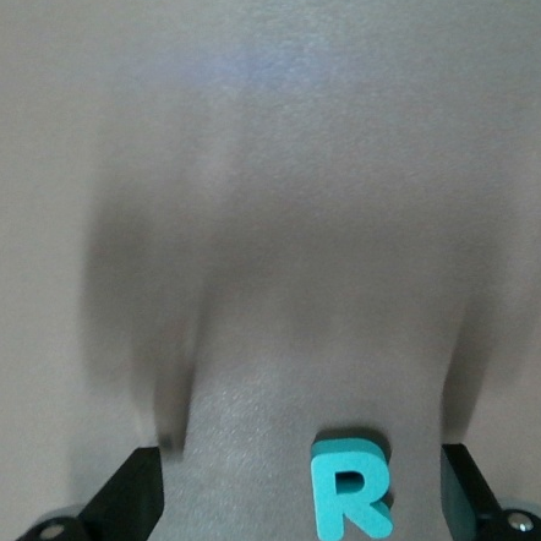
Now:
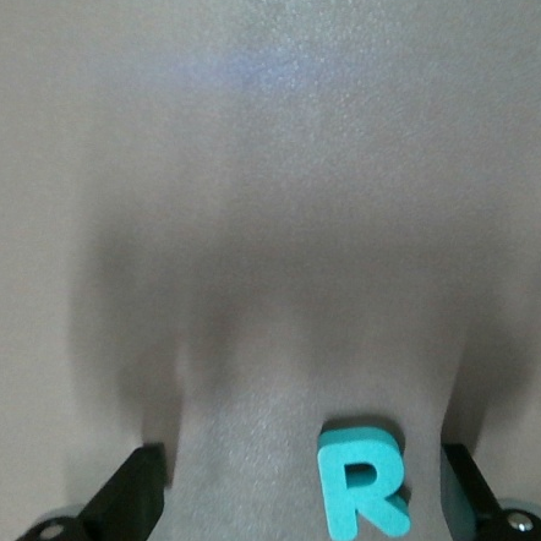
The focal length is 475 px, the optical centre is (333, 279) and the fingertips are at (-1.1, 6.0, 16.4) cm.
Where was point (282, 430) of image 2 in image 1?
[278, 438]
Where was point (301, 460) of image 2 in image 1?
[295, 466]
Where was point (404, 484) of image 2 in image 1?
[389, 491]
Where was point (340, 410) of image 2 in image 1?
[334, 421]
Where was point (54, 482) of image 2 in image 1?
[57, 480]
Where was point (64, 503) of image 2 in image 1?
[65, 502]
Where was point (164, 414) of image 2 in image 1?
[165, 412]
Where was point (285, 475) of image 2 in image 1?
[279, 480]
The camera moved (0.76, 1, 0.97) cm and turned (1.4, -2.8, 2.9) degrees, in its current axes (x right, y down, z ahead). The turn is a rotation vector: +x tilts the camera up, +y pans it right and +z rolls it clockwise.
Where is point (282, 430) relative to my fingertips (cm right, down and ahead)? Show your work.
In image 1: (278, 438)
Lens distortion: small
Corrected for the turn = (278, 438) rotated by (-1.4, 2.8, -2.9) degrees = (309, 452)
Parallax in x = 309 - 282 = 27 px
Pixels from centre = 309 - 333 = -24 px
Depth = (focal length · move right - pixels from centre · move ahead) / parallax = (475 · 0.76 - (-24) · 0.97) / 27 = (361 - (-23.28)) / 27 = 384.28 / 27 = 14.2 cm
Right of the camera = (x - centre x) · depth / focal length = (282 - 333) · 14.2 / 475 = -1.5 cm
Down from the camera = (y - centre y) · depth / focal length = (430 - 279) · 14.2 / 475 = 4.5 cm
Offset = (right, down, depth) - fingertips = (-1.5, 4.5, 14.2) - (-1.1, 6.0, 16.4) = (-0.4, -1.5, -2.2) cm
Would closing now pinch that exact spot? maybe
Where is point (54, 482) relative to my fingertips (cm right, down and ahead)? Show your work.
In image 1: (57, 480)
Lens distortion: small
Corrected for the turn = (57, 480) rotated by (-1.4, 2.8, -2.9) degrees = (95, 501)
Parallax in x = 95 - 54 = 41 px
Pixels from centre = 95 - 333 = -238 px
Depth = (focal length · move right - pixels from centre · move ahead) / parallax = (475 · 0.76 - (-238) · 0.97) / 41 = (361 - (-230.86)) / 41 = 591.86 / 41 = 14.4 cm
Right of the camera = (x - centre x) · depth / focal length = (54 - 333) · 14.4 / 475 = -8.5 cm
Down from the camera = (y - centre y) · depth / focal length = (482 - 279) · 14.4 / 475 = 6.2 cm
Offset = (right, down, depth) - fingertips = (-8.5, 6.2, 14.4) - (-1.1, 6.0, 16.4) = (-7.4, 0.2, -2.0) cm
Would closing now pinch that exact spot? no
